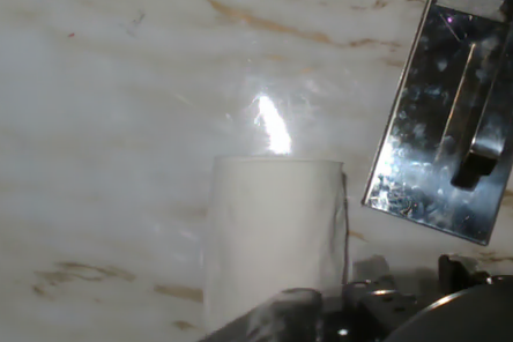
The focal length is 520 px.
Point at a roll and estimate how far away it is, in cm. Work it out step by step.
Position in the image: (275, 242)
Edge pixels: (206, 244), (346, 244)
Apparent size = 346 − 206 = 140 px
Physical size ≈ 8.9 cm
Distance from the camera = focal length × physical size ÷ apparent size = 520 × 8.9 ÷ 140 = 33.1 cm
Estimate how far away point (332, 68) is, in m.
0.40
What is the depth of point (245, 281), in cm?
30.4
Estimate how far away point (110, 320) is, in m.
0.38
